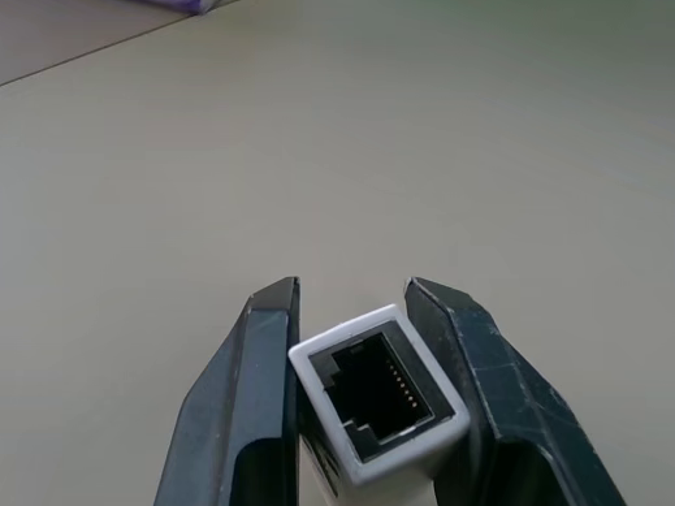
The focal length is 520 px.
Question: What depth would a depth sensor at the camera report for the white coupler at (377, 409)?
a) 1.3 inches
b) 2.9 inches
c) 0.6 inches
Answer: b)

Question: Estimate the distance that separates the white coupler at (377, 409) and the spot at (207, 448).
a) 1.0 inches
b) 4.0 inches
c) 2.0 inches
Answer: a)

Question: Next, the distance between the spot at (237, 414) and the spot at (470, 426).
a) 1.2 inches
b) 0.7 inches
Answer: a)

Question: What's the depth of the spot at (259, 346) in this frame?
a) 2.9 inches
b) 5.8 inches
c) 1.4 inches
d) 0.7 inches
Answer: a)

